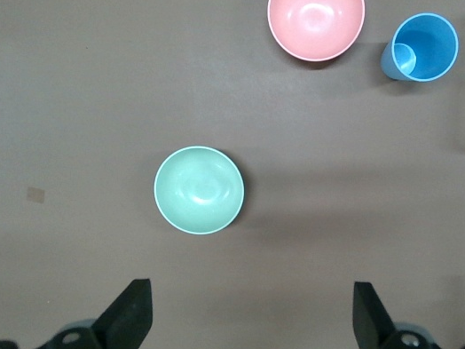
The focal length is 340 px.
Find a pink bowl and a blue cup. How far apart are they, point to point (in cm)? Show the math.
Pink bowl: pixel (316, 3), depth: about 51.1 cm
Blue cup: pixel (421, 51), depth: about 51.0 cm
Gap in the image plane: about 17.3 cm
Depth gap = 51.1 - 51.0 = 0.1 cm
Total distance = sqrt(gap in the image plane^2 + depth gap^2) = sqrt(17.3^2 + 0.1^2) = 17.3 cm
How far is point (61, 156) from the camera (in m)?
0.57
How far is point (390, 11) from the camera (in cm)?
52.4
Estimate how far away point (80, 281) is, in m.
0.60
